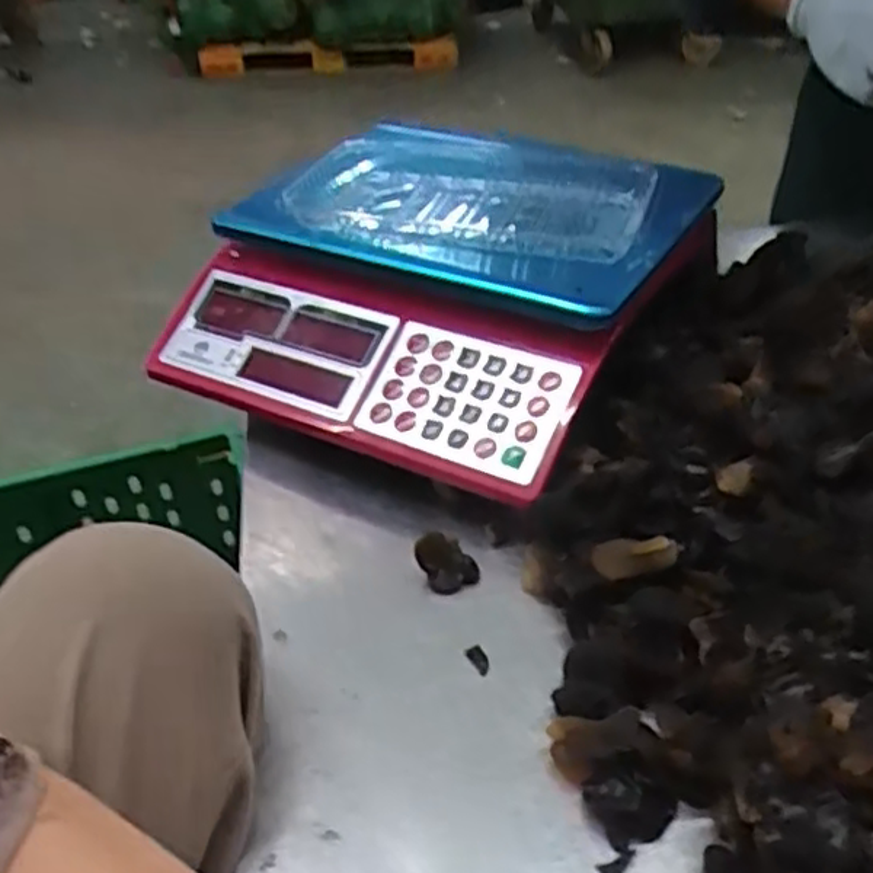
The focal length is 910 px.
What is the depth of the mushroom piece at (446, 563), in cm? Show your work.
Opposite edges: (427, 532), (458, 592)
True span ≈ 3.6 cm
Span in the image = √((458 − 427)² + (592 − 532)²) = 68 px
Distance from the camera = focal length × true span / span in the image = 910 × 3.6 / 68 = 48.2 cm
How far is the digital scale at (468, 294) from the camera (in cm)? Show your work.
Opposite edges: (146, 369), (722, 183)
True span ≈ 40.5 cm
Span in the image = √((722 − 146)² + (369 − 183)²) = 605 px
Distance from the camera = focal length × true span / span in the image = 910 × 40.5 / 605 = 60.9 cm
